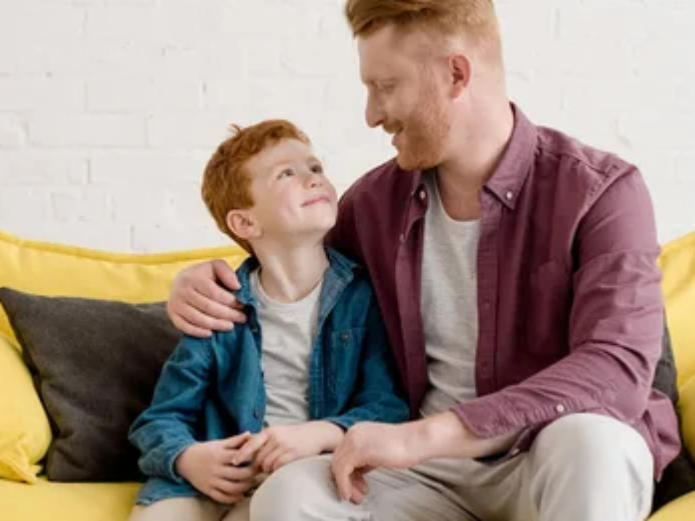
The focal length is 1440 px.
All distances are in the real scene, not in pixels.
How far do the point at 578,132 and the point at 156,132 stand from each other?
3.02 ft

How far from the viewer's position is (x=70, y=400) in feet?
7.86

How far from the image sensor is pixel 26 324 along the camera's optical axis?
2.46 meters

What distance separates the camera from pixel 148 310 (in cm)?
255

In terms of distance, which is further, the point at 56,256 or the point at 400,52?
the point at 56,256

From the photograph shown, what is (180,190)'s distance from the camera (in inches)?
124

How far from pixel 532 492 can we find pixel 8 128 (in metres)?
1.68

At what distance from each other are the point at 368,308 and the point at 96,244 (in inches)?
39.6

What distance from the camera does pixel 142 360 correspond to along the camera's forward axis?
2.47m

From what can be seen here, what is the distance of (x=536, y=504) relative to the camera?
1924mm

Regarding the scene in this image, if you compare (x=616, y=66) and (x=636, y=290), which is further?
(x=616, y=66)

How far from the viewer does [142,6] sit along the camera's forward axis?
3.15m

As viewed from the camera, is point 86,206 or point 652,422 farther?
point 86,206

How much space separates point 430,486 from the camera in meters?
2.12

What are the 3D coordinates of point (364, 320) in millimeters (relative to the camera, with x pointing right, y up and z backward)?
(27, -96, -2317)

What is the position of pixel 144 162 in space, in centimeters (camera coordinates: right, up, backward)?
(-44, 21, -314)

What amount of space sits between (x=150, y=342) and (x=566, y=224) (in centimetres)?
77

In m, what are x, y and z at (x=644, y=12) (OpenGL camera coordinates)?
(0.65, 0.54, -3.15)

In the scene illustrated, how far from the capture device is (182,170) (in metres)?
3.14

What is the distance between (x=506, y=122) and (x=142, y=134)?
1.11 meters

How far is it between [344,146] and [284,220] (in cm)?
88
